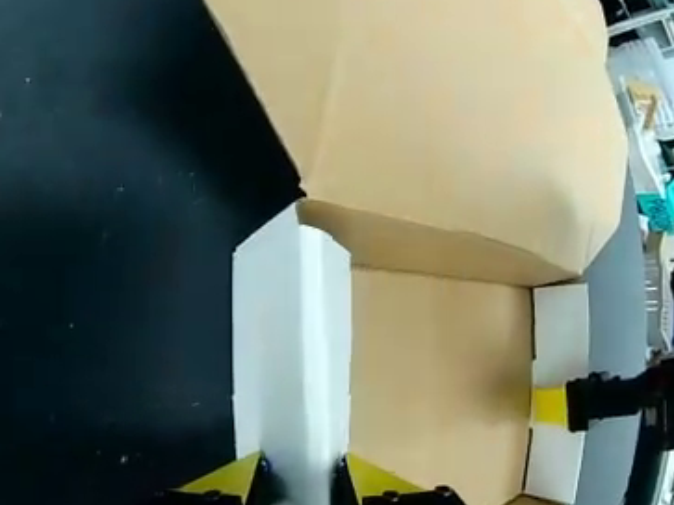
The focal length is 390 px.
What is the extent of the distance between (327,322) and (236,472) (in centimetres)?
4.6

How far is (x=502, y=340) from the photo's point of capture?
0.639 feet

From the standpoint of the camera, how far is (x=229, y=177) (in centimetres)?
12.4

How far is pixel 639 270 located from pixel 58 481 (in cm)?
65.5

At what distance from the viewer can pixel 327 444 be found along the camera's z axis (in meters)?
0.087

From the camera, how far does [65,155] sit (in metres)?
0.095

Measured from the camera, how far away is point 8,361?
0.076m

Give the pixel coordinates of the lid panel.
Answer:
(424, 56)

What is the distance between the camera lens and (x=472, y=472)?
169 millimetres

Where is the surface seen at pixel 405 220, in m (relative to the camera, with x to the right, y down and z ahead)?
(0.019, -0.009, 0.106)

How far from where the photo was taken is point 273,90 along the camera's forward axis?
0.079 meters

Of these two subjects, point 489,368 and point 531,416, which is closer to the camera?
point 489,368

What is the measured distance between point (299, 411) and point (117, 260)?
66 millimetres

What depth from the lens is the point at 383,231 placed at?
0.111 m

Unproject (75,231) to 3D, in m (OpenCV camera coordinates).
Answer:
(-0.074, -0.009, 0.094)

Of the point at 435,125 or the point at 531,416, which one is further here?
the point at 531,416

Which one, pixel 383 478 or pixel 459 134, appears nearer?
pixel 383 478

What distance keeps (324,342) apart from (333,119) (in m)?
0.053
